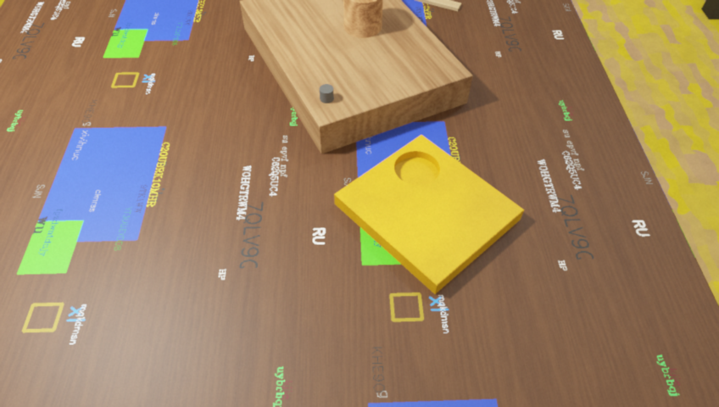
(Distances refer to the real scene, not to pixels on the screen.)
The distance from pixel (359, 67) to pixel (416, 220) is 154mm.
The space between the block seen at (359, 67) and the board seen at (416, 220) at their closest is 26mm.
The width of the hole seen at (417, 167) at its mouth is 35mm.
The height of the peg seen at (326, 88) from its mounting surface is 10mm.
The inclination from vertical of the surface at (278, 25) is 90 deg.
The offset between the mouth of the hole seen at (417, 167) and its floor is 7mm.
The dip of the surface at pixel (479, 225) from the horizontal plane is 0 deg.
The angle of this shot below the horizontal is 52 deg.
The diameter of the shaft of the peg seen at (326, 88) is 11mm.
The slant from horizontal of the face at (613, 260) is 0 deg.
